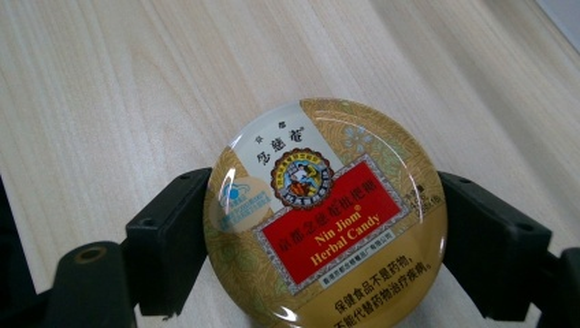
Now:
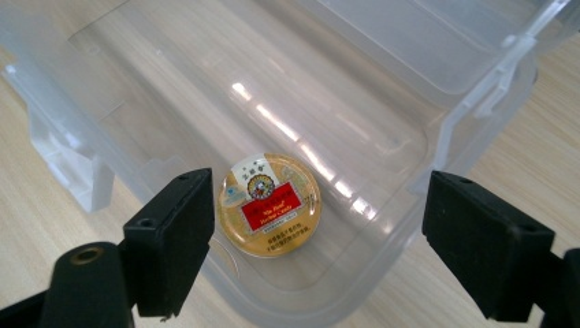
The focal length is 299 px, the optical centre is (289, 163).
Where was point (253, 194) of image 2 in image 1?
moved
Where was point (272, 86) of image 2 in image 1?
out of view
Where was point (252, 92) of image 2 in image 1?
out of view
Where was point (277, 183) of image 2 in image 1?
moved
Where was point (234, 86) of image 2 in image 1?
out of view
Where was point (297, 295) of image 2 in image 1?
out of view
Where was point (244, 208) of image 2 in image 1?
moved
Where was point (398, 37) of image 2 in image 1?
out of view
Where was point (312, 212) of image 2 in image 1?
moved
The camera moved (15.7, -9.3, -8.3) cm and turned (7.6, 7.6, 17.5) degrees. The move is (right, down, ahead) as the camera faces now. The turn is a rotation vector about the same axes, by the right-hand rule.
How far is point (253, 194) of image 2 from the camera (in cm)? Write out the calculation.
Match in image 1: it moved, so can't triangulate
Depth ≈ 19.8 cm
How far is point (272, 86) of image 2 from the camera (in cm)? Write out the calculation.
Match in image 1: out of view, so can't triangulate
Depth ≈ 25.9 cm
